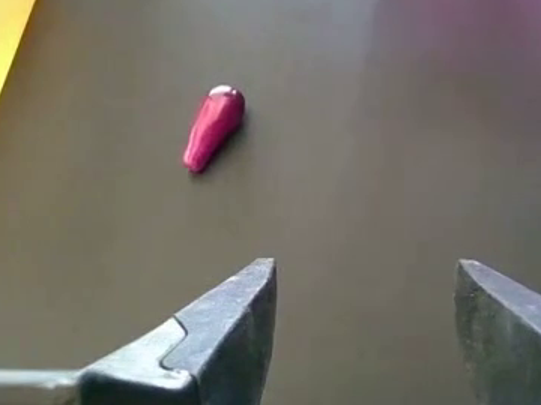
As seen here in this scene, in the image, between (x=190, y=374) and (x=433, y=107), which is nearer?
(x=190, y=374)

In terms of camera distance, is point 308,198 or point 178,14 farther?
point 178,14

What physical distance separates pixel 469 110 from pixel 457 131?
1.8cm

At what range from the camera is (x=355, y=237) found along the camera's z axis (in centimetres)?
27.2

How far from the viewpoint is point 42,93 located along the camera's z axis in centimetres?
35.6

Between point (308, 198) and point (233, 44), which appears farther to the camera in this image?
point (233, 44)

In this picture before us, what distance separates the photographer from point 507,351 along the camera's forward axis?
7.6 cm

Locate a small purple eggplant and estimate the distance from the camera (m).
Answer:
(212, 126), 0.297 m

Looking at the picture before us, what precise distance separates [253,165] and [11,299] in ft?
0.527

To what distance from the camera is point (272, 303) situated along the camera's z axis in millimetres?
102

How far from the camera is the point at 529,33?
1.020 ft

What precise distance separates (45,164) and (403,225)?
23.2 centimetres

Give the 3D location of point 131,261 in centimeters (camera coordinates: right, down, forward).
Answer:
(-8.0, 3.5, 29.1)

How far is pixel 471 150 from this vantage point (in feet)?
0.926

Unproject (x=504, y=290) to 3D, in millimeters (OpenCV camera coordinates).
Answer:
(42, 16, 84)

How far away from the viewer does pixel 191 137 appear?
30.0 cm

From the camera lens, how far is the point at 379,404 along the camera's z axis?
23.6 cm

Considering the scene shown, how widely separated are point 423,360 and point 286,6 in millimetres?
260
